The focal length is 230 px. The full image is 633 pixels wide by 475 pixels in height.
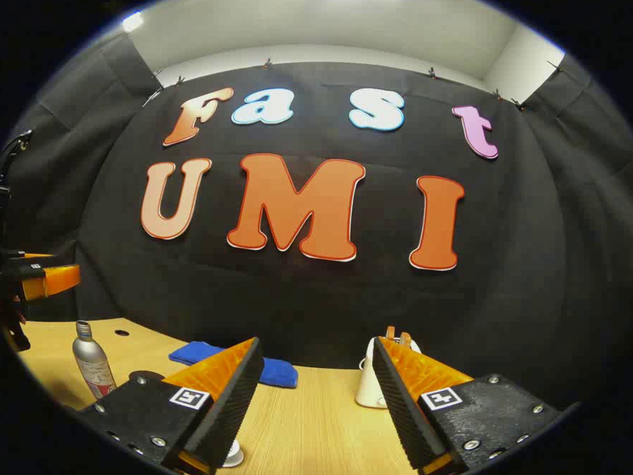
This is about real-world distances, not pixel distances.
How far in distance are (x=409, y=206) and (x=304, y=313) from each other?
1.475 feet

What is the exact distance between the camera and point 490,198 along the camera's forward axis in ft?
1.818

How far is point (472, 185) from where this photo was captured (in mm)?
570

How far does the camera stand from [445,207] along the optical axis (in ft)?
1.872

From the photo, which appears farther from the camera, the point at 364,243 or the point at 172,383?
the point at 364,243

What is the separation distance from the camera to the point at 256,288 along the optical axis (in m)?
0.635

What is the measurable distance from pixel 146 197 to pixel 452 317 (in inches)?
46.03

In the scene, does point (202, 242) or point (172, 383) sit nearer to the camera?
point (172, 383)

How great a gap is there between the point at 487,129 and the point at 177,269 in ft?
4.114

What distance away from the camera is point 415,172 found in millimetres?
605

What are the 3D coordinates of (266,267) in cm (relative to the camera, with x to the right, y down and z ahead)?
(-14.1, 9.5, 63.8)

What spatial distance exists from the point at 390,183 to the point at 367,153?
5.06 inches

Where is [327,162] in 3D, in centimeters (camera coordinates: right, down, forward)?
(3.3, -25.1, 64.8)

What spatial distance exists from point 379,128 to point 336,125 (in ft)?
0.467

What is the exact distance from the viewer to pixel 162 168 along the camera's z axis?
0.722 meters

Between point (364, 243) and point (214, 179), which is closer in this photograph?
point (364, 243)

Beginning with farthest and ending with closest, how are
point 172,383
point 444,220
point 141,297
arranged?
point 141,297, point 444,220, point 172,383

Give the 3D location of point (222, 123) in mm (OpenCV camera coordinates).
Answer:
(-362, -500, 733)

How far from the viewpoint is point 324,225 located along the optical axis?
24.70 inches

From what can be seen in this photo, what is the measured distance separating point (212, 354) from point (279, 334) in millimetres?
227

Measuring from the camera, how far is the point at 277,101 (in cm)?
71.5

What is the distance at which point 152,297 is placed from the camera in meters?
0.657

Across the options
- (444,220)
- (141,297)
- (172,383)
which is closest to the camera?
(172,383)
